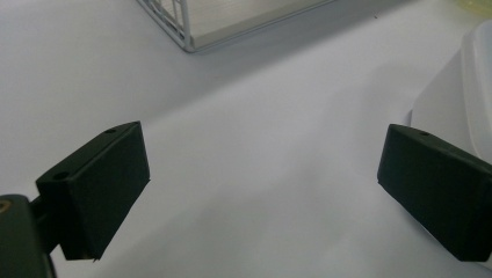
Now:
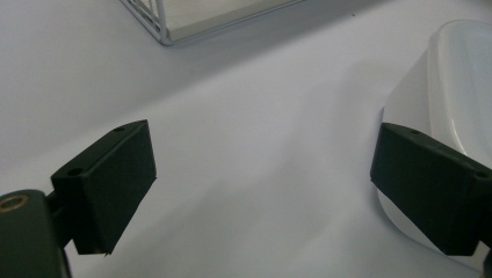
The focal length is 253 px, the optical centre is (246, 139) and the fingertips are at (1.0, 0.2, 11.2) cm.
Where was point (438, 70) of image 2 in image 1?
[474, 70]
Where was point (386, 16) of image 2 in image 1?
[412, 17]
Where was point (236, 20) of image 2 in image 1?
[258, 25]
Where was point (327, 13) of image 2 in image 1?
[349, 16]
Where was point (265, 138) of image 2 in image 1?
[283, 143]
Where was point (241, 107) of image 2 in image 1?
[262, 112]
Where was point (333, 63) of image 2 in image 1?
[357, 66]
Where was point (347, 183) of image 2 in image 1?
[371, 188]
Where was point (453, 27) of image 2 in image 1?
[489, 25]
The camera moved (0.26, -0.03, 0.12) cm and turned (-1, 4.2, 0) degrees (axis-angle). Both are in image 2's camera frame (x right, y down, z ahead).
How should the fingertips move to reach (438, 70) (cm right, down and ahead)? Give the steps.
Same point in image 1: (474, 70)
Lens distortion: small
Without the rotation = (474, 70) rotated by (1, -4.2, 0) degrees = (443, 70)
Parallax in x = 443 - 438 = 5 px, too small to triangulate
Depth by eye ≈ 13.7 cm
Right of the camera = (x - centre x) · depth / focal length = (438 - 246) · 13.7 / 253 = 10.4 cm
Down from the camera = (y - centre y) · depth / focal length = (70 - 139) · 13.7 / 253 = -3.7 cm
From the fingertips = (right, down, depth) - fingertips = (10.4, -3.7, 13.7) - (1.0, 0.2, 11.2) = (9.4, -3.9, 2.5) cm
Would the fingertips close on that exact spot? no
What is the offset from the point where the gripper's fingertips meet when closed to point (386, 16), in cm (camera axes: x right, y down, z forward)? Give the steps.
Same point in image 1: (412, 17)
Lens distortion: small
Without the rotation = (412, 17) rotated by (1, -4.2, 0) degrees = (388, 17)
Parallax in x = 388 - 386 = 2 px, too small to triangulate
Depth by eye ≈ 27.0 cm
Right of the camera ≈ 15.2 cm
Down from the camera ≈ -13.3 cm
From the fingertips = (right, down, depth) - fingertips = (15.2, -13.3, 27.0) - (1.0, 0.2, 11.2) = (14.2, -13.5, 15.8) cm
Would the fingertips close on that exact spot? no
